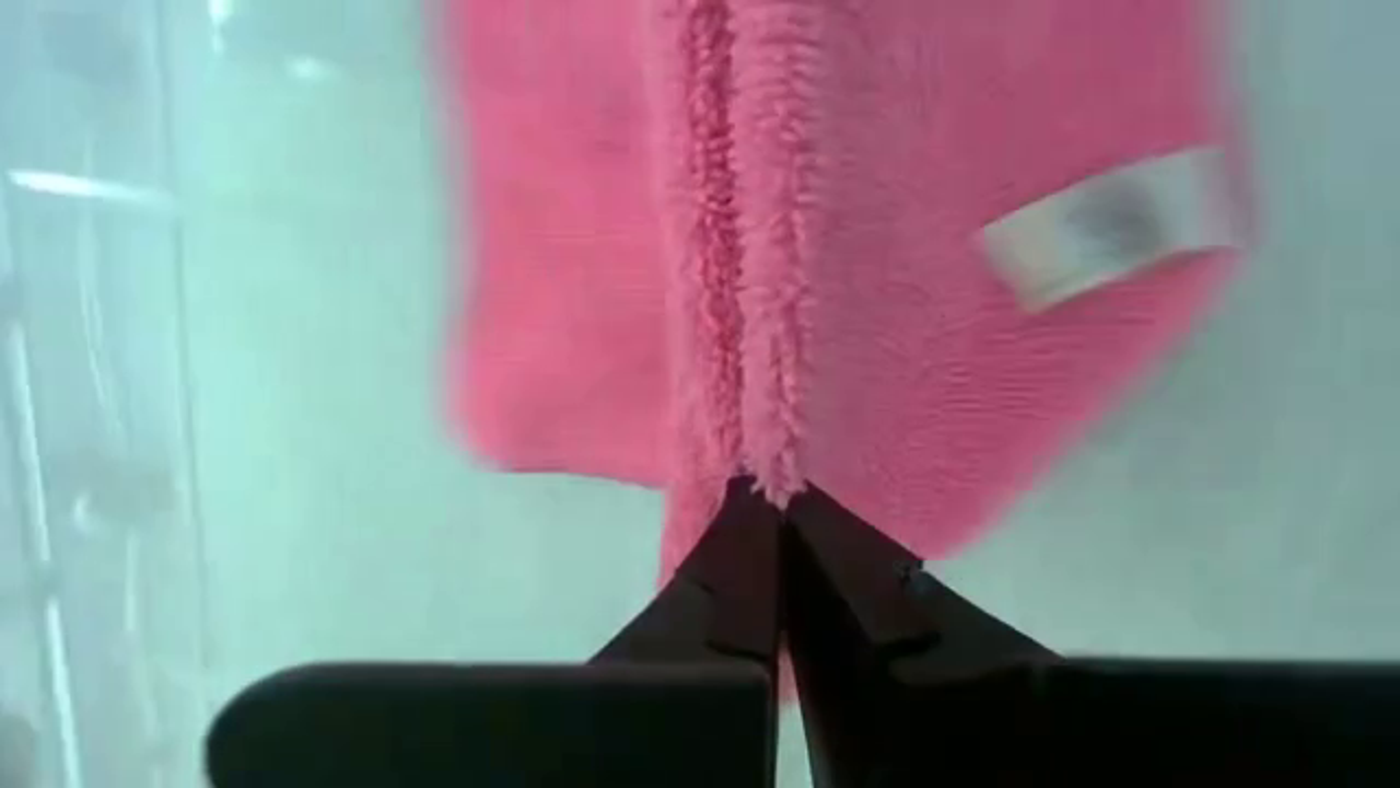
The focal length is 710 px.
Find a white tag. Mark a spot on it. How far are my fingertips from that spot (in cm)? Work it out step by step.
Where the fingertips would meet: at (771, 525), depth ≈ 11.0 cm
White tag: at (1140, 215), depth ≈ 14.0 cm
Ahead = object depth − fingertip depth = 14.0 − 11.0 = 3.0 cm
Right of the fingertips ≈ 7.6 cm
Down from the fingertips ≈ -5.6 cm
Total distance = √(ahead² + right² + down²) = √(3.0² + 7.6² + (-5.6)²) = 9.9 cm
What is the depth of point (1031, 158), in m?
0.144
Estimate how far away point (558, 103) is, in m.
0.175
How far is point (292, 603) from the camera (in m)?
0.265
